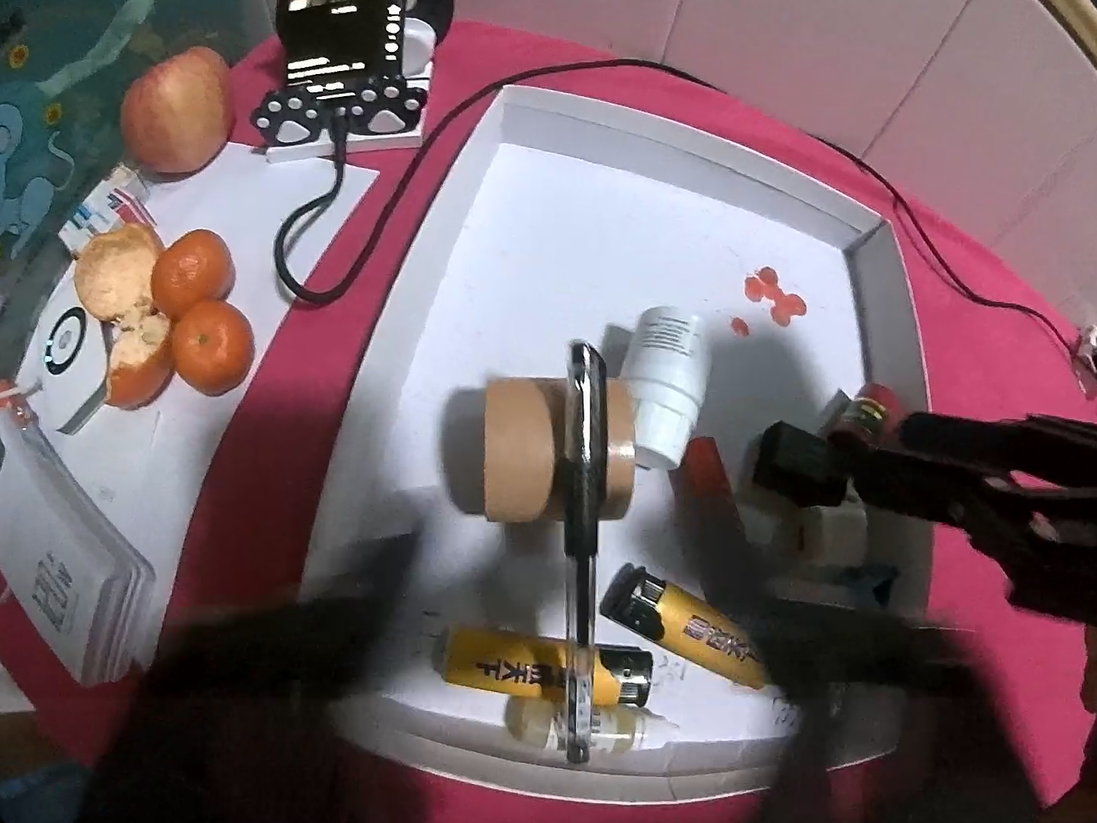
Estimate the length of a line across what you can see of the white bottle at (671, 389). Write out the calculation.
Actual span ≈ 3.3 cm
Endpoints: (621, 377), (703, 398)
Span in pixels = √((703 − 621)² + (398 − 377)²) = 85 px
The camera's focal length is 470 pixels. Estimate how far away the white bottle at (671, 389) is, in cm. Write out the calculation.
Distance = focal length × actual span / span in pixels = 470 × 3.3 / 85 = 18.2 cm
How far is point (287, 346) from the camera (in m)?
0.192
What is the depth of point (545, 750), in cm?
14.0
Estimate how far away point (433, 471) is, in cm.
18.3
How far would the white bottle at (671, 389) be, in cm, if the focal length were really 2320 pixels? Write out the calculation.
Distance = focal length × actual span / span in pixels = 2320 × 3.3 / 85 = 90.1 cm
